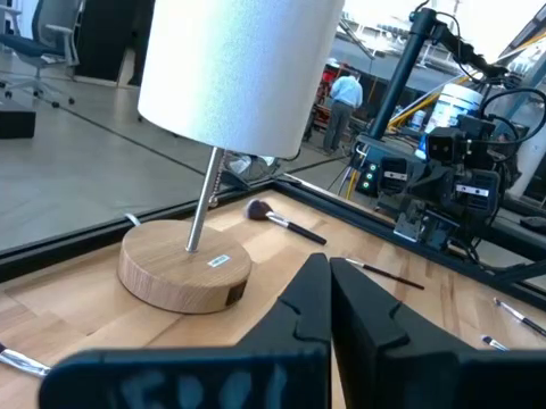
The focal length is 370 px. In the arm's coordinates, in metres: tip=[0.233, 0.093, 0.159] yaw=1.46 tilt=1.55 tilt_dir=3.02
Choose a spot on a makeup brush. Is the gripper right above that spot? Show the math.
Makeup brush: at (258, 211)
Spot straight below the gripper: below the image
Gap right in the image: about -0.024 m
Gap up in the image: about 0.330 m
Image right, in the arm's axes = (cos(yaw), sin(yaw)) = (cos(1.46), sin(1.46)) = (0.111, 0.994)
Image up, in the arm's axes = (-sin(yaw), cos(yaw)) = (-0.994, 0.111)
Move = gap right * image right + gap up * image up = -0.024 * (0.111, 0.994) + 0.330 * (-0.994, 0.111) = (-0.331, 0.013) m
New position = tip + move = (0.233, 0.093) + (-0.331, 0.013) = (-0.098, 0.106) m
Length of the move = sqrt((-0.331)^2 + 0.013^2) = 0.331 m
Lined up (within 0.02 m)? 0.331 >= 0.02, so no
